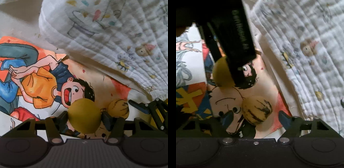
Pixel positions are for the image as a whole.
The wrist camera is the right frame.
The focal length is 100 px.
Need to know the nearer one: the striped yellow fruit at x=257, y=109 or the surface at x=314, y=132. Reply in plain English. It looks like the surface at x=314, y=132 is nearer.
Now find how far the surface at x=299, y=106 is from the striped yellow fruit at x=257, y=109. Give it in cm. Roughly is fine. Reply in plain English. ~9 cm
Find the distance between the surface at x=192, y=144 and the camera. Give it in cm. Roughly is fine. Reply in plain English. Estimated at 4 cm.
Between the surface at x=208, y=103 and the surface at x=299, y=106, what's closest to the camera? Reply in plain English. The surface at x=208, y=103 is nearer the lens.
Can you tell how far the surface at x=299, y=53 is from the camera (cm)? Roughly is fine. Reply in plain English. 15 cm.
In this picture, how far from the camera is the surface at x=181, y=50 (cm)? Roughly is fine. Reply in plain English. About 15 cm.
